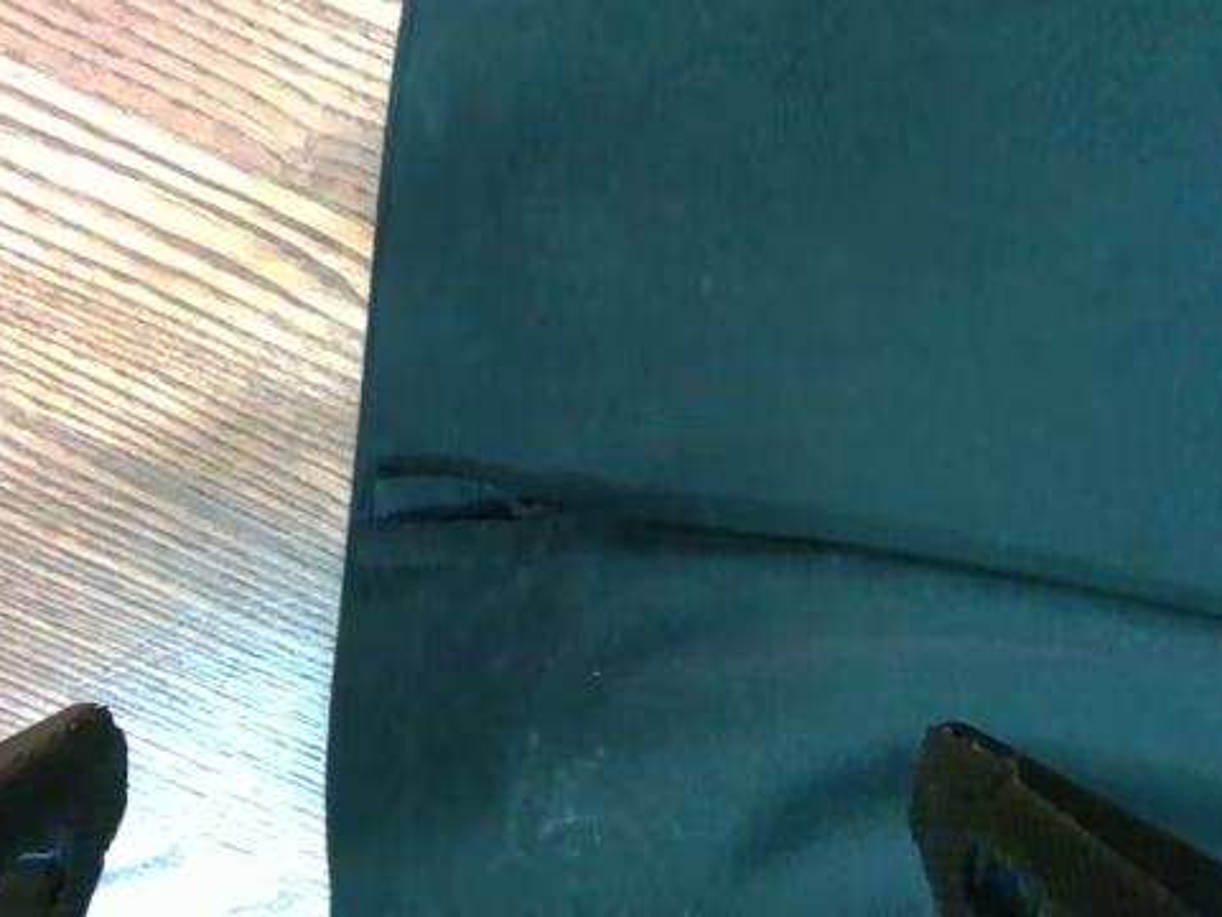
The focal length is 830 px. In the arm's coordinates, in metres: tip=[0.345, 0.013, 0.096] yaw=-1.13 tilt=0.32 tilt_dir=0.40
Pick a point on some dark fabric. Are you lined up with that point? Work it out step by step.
Dark fabric: at (859, 268)
Spot straight below the gripper: (516, 544)
Gap right in the picture ~ 0.078 m
Gap up in the picture ~ 0.065 m
Picture right, in the arm's axes = (cos(yaw), sin(yaw)) = (cos(-1.13), sin(-1.13)) = (0.427, -0.904)
Picture up, in the arm's axes = (-sin(yaw), cos(yaw)) = (0.904, 0.427)
Move = gap right * picture right + gap up * picture up = 0.078 * (0.427, -0.904) + 0.065 * (0.904, 0.427) = (0.092, -0.043) m
New position = tip + move = (0.345, 0.013) + (0.092, -0.043) = (0.437, -0.030) m
Length of the move = sqrt(0.092**2 + (-0.043)**2) = 0.102 m
Lined up (within 0.02 m)? 0.102 >= 0.02, so no
